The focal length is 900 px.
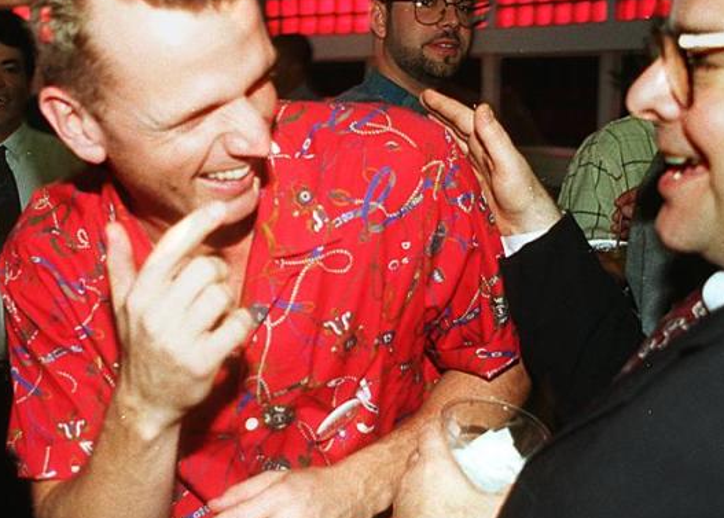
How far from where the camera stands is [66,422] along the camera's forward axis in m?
1.22

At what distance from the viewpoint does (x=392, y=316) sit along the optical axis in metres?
1.33

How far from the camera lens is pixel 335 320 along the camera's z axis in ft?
4.25

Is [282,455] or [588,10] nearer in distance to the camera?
[282,455]

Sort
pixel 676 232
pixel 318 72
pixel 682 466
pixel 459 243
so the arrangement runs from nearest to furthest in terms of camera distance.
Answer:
pixel 682 466 → pixel 676 232 → pixel 459 243 → pixel 318 72

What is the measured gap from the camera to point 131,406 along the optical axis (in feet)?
3.32

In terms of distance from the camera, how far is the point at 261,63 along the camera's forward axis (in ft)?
3.92

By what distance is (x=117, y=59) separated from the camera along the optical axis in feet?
3.74

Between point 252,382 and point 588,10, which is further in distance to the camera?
point 588,10

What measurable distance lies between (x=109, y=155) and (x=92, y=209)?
11cm

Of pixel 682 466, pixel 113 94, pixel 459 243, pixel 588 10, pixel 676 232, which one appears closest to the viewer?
pixel 682 466

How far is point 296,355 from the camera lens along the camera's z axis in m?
1.28

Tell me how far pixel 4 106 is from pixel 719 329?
6.63 feet

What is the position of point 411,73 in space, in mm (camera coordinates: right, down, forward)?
(146, -554, 2708)

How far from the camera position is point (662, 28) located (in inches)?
39.2

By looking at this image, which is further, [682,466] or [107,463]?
[107,463]

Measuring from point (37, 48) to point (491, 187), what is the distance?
2.41 feet

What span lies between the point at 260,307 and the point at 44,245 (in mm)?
322

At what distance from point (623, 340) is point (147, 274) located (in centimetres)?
73

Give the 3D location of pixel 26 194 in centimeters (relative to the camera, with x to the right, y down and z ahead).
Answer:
(-88, -17, 232)

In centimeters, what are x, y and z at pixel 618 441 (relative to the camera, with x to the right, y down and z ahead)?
(22, 16, 78)

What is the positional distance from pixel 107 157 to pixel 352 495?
1.89 feet

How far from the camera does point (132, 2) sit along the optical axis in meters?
1.12
